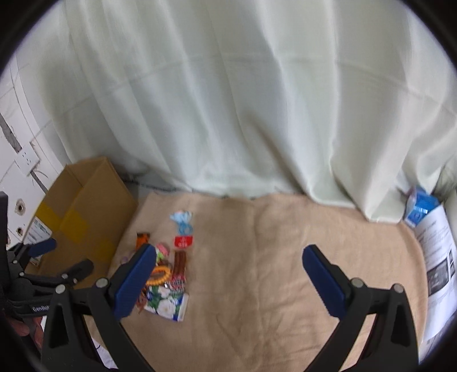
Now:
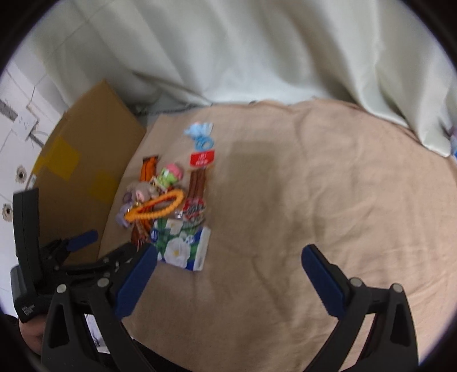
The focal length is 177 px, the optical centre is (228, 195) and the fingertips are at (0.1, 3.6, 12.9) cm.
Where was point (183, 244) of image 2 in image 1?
[170, 304]
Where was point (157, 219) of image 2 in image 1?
[151, 285]
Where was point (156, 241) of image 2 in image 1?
[151, 300]
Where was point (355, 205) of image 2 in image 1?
[291, 283]
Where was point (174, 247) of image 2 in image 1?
[164, 306]
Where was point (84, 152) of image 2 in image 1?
[90, 222]
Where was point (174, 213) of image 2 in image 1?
[164, 283]
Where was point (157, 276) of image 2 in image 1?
[150, 322]
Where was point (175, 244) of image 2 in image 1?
[165, 303]
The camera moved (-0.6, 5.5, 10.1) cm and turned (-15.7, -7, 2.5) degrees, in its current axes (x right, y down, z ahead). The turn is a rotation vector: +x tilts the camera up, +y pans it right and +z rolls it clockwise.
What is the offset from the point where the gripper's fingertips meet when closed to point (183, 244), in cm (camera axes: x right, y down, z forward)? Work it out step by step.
Match in image 1: (170, 304)
Lens distortion: too large to triangulate
Depth by eye ≈ 18.0 cm
Right of the camera ≈ -4.8 cm
Down from the camera ≈ 5.2 cm
From the fingertips = (right, down, depth) − fingertips = (-4.8, 5.2, 18.0) − (0.1, 3.6, 12.9) = (-4.9, 1.6, 5.1) cm
Between the fingers? no
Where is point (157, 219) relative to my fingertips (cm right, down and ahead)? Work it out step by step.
Match in image 1: (151, 285)
Lens distortion: too large to triangulate
Depth by eye ≈ 20.3 cm
Right of the camera ≈ -8.7 cm
Down from the camera ≈ 2.9 cm
From the fingertips = (right, down, depth) − fingertips = (-8.7, 2.9, 20.3) − (0.1, 3.6, 12.9) = (-8.8, -0.7, 7.4) cm
Between the fingers? no
